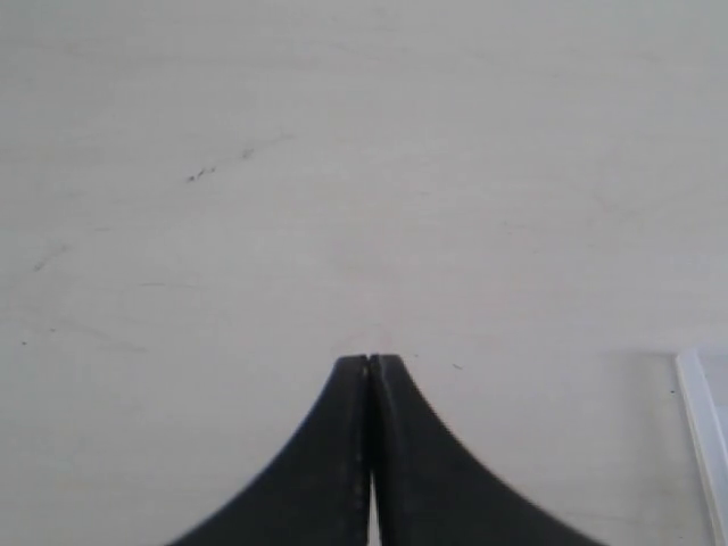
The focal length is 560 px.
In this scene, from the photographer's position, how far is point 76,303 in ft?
0.800

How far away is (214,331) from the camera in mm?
241

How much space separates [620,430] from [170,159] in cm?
23.7

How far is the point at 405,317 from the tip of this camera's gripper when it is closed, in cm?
12.9

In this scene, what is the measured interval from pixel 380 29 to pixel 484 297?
0.549 feet

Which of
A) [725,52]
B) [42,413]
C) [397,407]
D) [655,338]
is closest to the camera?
[397,407]

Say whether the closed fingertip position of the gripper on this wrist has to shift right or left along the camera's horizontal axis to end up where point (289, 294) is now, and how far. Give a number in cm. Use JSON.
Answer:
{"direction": "left", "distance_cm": 3.4}

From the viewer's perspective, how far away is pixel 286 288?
251mm

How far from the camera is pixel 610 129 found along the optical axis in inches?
11.67

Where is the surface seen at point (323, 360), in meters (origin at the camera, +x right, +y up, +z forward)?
(-0.016, -0.048, 0.238)

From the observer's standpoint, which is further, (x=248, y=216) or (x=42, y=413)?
(x=248, y=216)

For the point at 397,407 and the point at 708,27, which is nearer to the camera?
the point at 397,407

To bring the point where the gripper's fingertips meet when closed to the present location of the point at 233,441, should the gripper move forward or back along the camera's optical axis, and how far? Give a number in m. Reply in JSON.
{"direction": "forward", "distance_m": 0.103}

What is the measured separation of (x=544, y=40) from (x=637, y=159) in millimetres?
88

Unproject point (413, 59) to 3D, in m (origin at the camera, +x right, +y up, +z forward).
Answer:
(0.029, 0.104, 0.311)

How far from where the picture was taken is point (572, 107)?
301 millimetres

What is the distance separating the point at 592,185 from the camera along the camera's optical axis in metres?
0.281

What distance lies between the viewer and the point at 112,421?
0.735ft

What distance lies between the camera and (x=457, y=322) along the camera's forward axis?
0.812ft

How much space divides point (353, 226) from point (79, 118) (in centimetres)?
15.0

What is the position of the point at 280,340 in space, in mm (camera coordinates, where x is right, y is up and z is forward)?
(-35, -40, 240)

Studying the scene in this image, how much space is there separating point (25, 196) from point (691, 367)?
12.13 inches

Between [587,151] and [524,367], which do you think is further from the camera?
[587,151]

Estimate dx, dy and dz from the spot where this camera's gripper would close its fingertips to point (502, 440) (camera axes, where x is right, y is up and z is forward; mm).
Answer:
(55, -46, 107)

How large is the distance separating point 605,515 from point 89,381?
211 millimetres

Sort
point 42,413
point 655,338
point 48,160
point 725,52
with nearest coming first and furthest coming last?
point 42,413, point 655,338, point 48,160, point 725,52

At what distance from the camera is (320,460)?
7.7 centimetres
